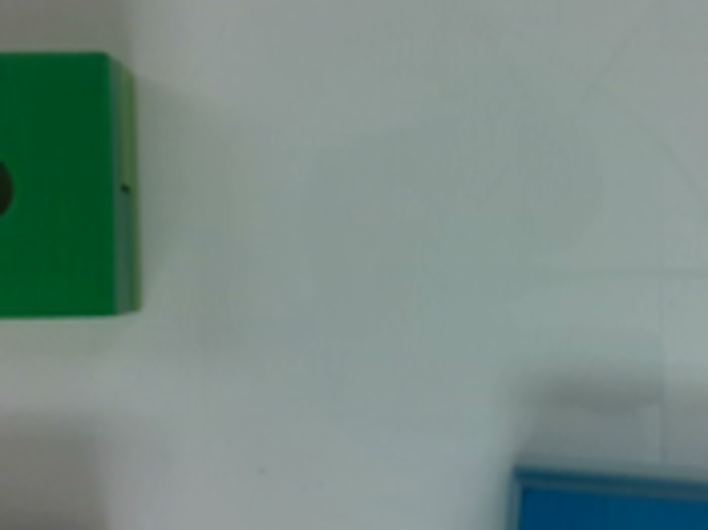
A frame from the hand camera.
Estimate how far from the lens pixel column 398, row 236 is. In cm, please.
Depth: 31.4 centimeters.
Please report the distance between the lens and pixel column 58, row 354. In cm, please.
31.6 centimeters or so.
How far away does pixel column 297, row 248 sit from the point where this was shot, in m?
The depth is 0.315 meters.
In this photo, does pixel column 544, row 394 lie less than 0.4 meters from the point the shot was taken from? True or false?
true
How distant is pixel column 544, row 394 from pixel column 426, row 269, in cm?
About 4.4 centimeters.
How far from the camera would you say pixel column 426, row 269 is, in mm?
It's about 314 millimeters away.
